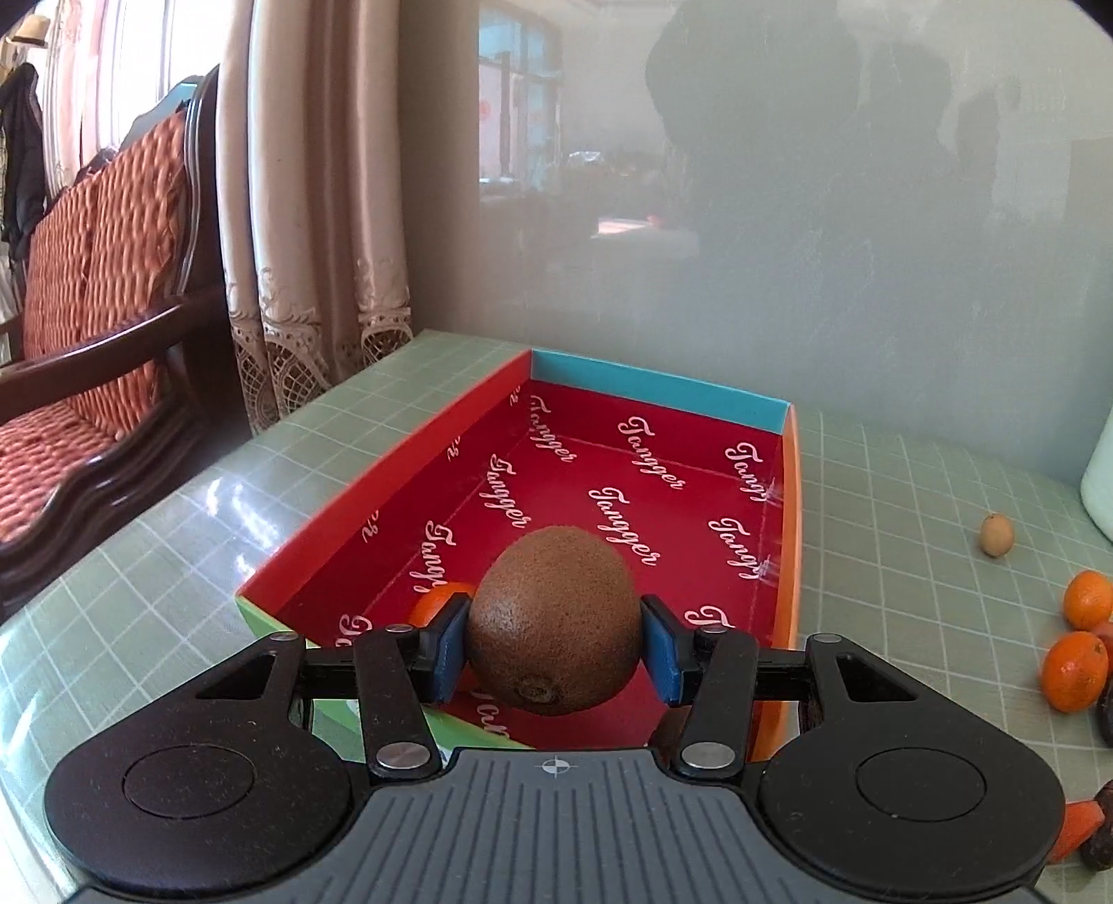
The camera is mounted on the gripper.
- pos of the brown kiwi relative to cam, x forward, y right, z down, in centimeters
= (11.6, 0.0, 3.2)
